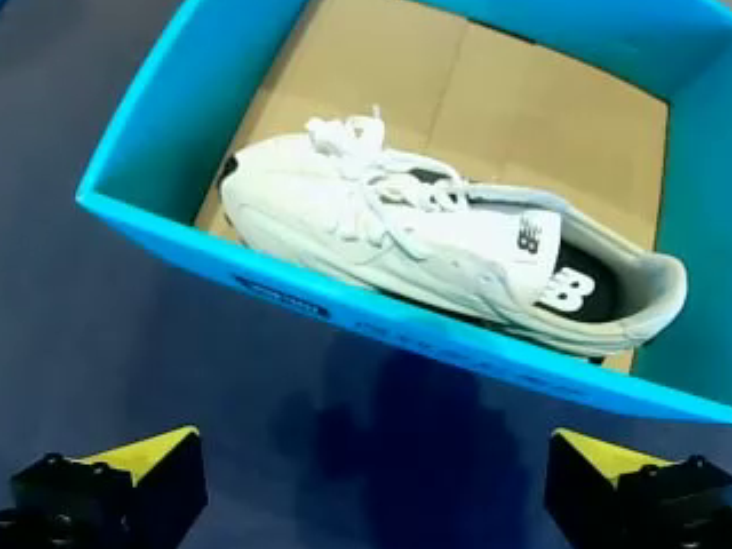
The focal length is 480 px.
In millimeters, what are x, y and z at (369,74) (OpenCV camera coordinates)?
(2, -164, 372)

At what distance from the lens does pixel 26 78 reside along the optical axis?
0.375m

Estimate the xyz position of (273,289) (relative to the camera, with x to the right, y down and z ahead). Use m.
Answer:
(-0.049, 0.008, 0.251)

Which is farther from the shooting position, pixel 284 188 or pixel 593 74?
pixel 593 74

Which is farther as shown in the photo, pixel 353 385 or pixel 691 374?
pixel 353 385

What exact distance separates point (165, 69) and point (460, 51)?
0.255 metres

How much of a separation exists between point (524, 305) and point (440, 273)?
1.83 inches

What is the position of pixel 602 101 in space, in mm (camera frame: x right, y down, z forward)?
(212, -154, 375)

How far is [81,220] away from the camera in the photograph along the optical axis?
348 mm

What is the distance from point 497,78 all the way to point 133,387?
1.257ft

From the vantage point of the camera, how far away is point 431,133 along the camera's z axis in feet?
1.195

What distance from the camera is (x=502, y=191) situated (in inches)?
9.81

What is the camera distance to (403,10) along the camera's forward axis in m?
0.385

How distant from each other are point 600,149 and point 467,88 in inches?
4.93

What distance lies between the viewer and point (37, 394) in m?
0.319

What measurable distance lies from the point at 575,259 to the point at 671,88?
22.3cm

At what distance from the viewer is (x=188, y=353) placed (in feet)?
1.085

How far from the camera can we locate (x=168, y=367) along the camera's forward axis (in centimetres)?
32.8

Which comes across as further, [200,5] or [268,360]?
[268,360]

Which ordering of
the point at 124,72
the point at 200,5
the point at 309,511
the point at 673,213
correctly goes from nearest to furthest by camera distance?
the point at 200,5 → the point at 309,511 → the point at 673,213 → the point at 124,72

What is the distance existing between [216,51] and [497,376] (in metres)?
0.284

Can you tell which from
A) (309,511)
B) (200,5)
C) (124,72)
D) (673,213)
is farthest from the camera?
(124,72)

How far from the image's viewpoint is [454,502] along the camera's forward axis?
1.032 feet
